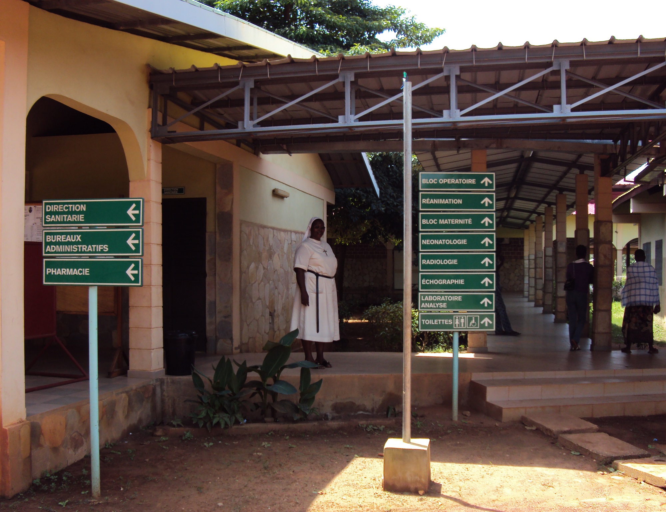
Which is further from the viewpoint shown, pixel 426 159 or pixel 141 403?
pixel 426 159

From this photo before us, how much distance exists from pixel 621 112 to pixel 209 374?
5190mm

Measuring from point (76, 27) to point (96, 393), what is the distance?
338cm

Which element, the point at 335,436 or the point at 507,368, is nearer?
the point at 335,436

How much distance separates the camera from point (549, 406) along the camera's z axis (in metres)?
6.00

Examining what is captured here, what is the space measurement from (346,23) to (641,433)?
54.8 ft

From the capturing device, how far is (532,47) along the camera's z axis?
18.2ft

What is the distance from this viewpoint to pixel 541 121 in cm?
565

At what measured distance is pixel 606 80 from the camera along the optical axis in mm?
6543

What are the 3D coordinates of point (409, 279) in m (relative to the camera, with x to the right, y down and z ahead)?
(0.54, 0.16, 3.99)

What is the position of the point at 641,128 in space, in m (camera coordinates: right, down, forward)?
(4.07, -1.69, 7.51)

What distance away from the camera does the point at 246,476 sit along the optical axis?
4582 millimetres

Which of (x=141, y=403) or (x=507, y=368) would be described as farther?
(x=507, y=368)

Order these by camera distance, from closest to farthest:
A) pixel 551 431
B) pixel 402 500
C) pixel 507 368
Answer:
pixel 402 500
pixel 551 431
pixel 507 368

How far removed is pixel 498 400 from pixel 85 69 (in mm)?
5372

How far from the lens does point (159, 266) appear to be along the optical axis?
20.9 feet

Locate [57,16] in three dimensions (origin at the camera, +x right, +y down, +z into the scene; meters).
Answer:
(-2.42, -2.11, 5.01)

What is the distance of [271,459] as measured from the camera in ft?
16.4

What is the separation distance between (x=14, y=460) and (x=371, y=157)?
1278 centimetres

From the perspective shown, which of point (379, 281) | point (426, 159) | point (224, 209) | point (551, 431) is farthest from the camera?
point (379, 281)

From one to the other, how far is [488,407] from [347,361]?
6.66ft

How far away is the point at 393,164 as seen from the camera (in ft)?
54.0

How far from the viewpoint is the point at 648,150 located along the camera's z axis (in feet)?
24.0
